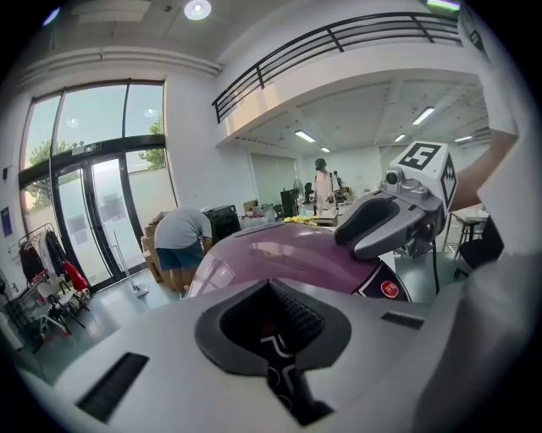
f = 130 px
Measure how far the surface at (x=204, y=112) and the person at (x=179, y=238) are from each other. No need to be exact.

11 feet

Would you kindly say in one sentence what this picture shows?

It shows a fisheye view from a gripper in a bright workshop-like room, with a glossy purple object ahead and a person bending over in the background.

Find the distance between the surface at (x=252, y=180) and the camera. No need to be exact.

13 feet

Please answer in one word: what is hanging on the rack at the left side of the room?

Clothes

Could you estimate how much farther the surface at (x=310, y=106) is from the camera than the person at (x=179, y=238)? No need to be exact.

4 feet

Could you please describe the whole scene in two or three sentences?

A wide-angle view shows a bright, white-walled indoor space with tall glass doors on the left and a railed balcony above. A shiny purple surface sits in the middle, with a gripper-like device bearing a black-and-white square marker beside it. In the background, someone in a light top and blue shorts is bending over near some boxes, and clothes hang on a rack by the doors.

